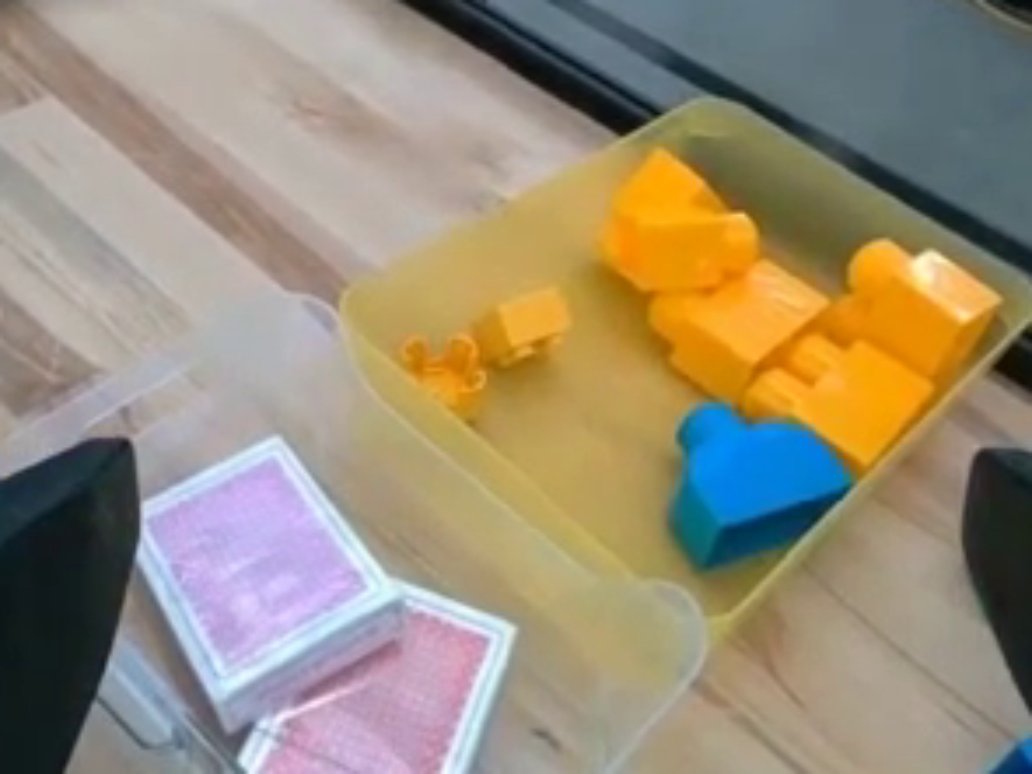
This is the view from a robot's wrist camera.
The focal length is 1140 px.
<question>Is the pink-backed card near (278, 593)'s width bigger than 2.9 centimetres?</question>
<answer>yes</answer>
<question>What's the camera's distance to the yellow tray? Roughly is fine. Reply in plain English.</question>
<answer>Depth: 49 centimetres.</answer>
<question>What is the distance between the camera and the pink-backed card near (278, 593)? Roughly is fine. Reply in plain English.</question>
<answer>Close to 37 centimetres.</answer>
